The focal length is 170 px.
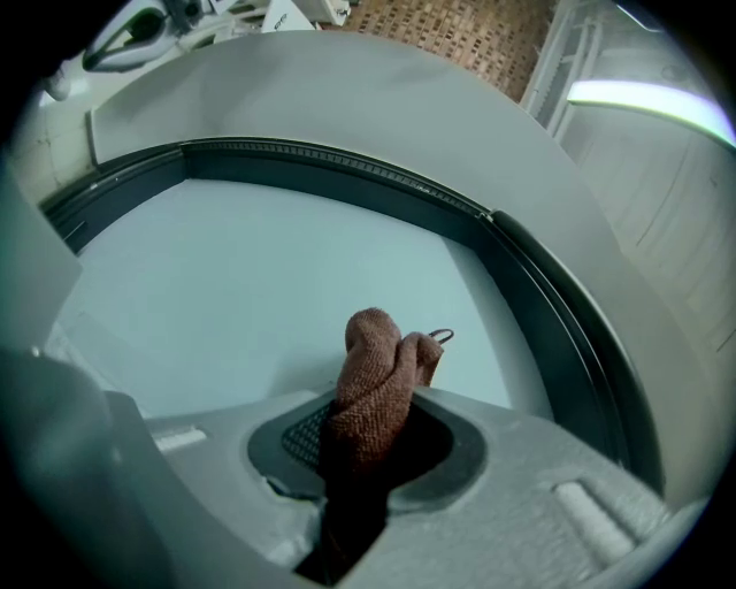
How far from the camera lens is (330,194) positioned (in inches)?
12.84

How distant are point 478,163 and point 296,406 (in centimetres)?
53.9

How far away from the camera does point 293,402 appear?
0.069 meters

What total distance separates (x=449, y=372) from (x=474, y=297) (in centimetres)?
15.2

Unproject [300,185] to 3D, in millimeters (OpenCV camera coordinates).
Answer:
(-140, -221, 311)

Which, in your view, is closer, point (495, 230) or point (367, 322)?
point (367, 322)

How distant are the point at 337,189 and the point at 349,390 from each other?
356 mm

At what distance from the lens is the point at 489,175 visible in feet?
1.110

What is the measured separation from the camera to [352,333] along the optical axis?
99 millimetres

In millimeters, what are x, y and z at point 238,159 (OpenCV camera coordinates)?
(-274, -282, 260)

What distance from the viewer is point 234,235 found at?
0.581ft

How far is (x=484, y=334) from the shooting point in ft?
0.647

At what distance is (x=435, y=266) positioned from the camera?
0.885 ft

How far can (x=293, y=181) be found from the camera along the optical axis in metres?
0.304

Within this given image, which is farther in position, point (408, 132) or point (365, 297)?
point (408, 132)

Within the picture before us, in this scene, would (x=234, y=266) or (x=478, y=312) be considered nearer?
(x=234, y=266)
